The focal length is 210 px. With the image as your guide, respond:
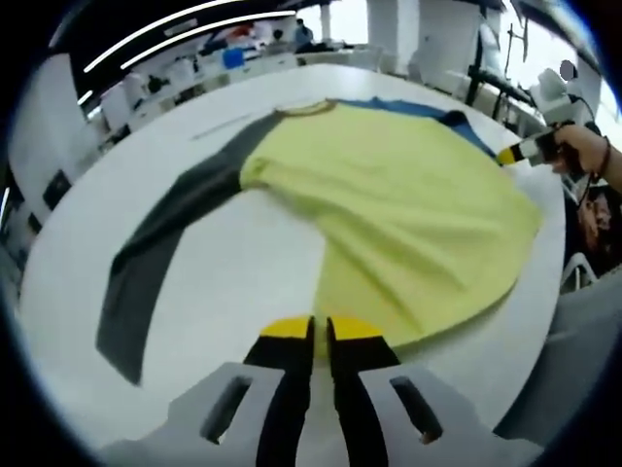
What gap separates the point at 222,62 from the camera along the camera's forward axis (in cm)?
146.9

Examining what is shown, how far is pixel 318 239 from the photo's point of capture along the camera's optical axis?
16.5cm

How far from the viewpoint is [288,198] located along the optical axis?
0.636 feet

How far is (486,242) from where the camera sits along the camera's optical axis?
145 mm

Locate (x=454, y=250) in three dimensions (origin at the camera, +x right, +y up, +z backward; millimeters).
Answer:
(113, -18, -144)

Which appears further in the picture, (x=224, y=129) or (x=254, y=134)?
(x=224, y=129)

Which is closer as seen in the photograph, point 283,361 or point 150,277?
point 283,361

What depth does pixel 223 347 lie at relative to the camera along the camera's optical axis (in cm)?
11.3

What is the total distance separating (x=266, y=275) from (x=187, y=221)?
0.378 feet

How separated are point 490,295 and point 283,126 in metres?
0.338

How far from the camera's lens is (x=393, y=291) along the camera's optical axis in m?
0.130

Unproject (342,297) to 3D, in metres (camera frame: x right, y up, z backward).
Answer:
(0.016, -0.045, -0.131)

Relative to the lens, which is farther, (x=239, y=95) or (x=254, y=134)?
(x=239, y=95)

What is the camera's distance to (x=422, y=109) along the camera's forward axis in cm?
34.2

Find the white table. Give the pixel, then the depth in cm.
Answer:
(224,282), 14.4 cm

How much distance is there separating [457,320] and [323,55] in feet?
9.879

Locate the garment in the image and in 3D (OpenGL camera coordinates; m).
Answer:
(408, 204), at (0.083, 0.022, -0.177)

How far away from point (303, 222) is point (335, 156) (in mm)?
100

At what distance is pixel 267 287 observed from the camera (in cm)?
14.1
